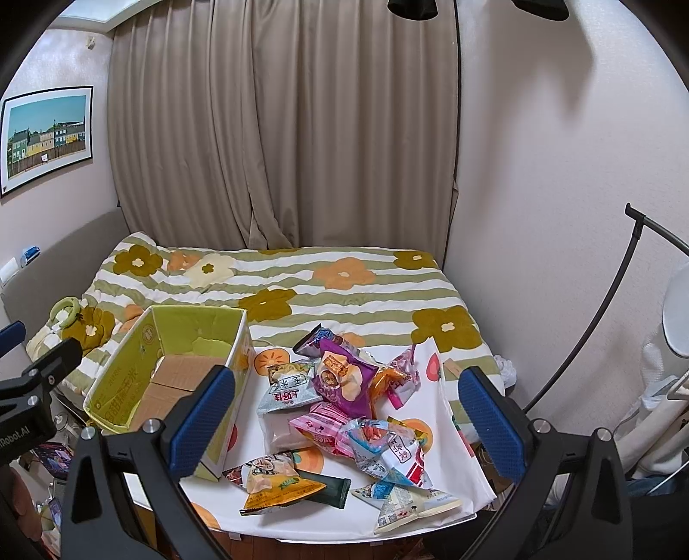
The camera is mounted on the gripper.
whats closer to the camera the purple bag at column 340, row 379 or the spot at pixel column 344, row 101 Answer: Weighing the purple bag at column 340, row 379 against the spot at pixel column 344, row 101 for camera distance, the nearer is the purple bag at column 340, row 379.
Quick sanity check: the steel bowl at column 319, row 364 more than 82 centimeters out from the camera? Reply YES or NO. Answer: I can't spot any steel bowl.
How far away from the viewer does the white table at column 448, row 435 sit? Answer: The white table at column 448, row 435 has a depth from the camera of 36.9 centimeters.
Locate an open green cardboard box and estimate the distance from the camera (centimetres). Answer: column 129, row 371, 38.7 centimeters
